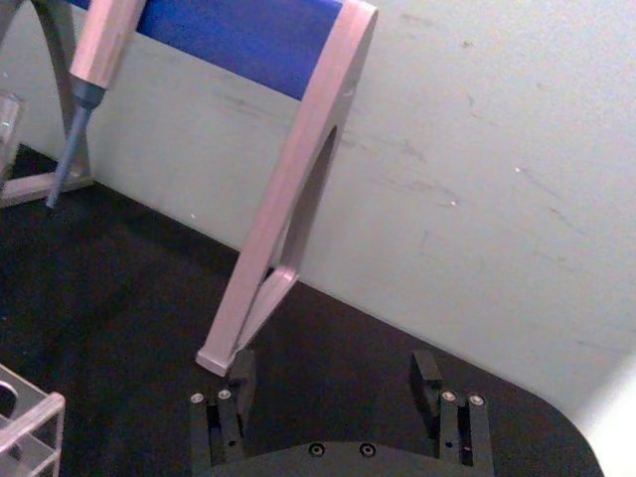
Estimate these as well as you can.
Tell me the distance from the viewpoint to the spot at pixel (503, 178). The spot at pixel (503, 178) sits 0.365 metres from the camera.
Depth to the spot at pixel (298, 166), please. The z-distance from the camera to the spot at pixel (298, 166) is 0.264 metres.
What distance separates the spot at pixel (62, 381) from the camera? From the viewpoint of this photo, the spot at pixel (62, 381) is 0.254 metres away.
